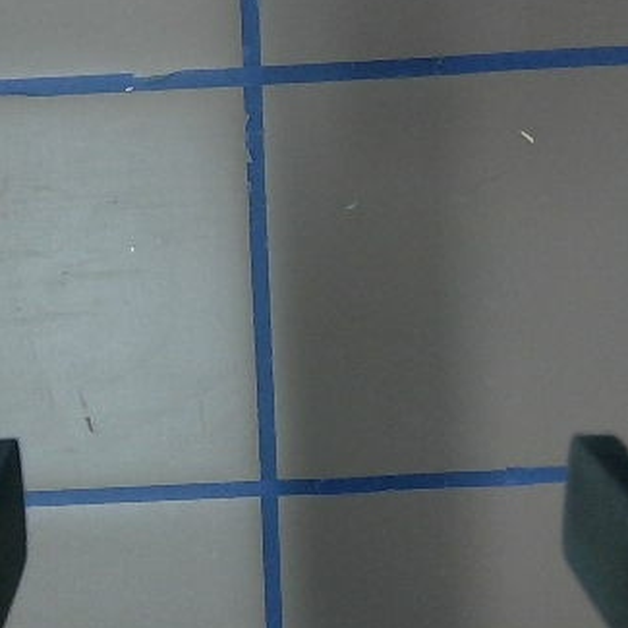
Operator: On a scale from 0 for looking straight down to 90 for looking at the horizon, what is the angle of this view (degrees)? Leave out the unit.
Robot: 16
